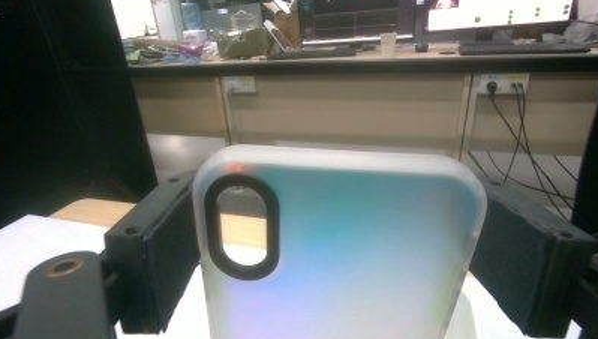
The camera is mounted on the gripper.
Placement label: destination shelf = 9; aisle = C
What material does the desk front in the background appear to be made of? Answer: The desk front appears to be made of smooth beige panels, possibly laminated board.
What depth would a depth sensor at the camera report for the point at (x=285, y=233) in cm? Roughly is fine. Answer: 8cm
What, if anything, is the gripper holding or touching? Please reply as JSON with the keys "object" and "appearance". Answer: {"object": "phone case", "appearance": "translucent with a blue and purple sheen and a dark-rimmed oval camera opening"}
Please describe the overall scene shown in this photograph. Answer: The photograph shows an indoor workspace in which a translucent, iridescent phone case stands upright between two dark gripper jaws. Behind it is a long desk with beige panels, on which assorted items, keyboards and a lit monitor can be seen. Dark cables hang from a wall socket on the right.
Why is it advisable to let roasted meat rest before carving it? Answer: Resting allows the juices to redistribute, so that the meat loses less moisture when it is carved.
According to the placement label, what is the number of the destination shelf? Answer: The destination shelf is number 9.
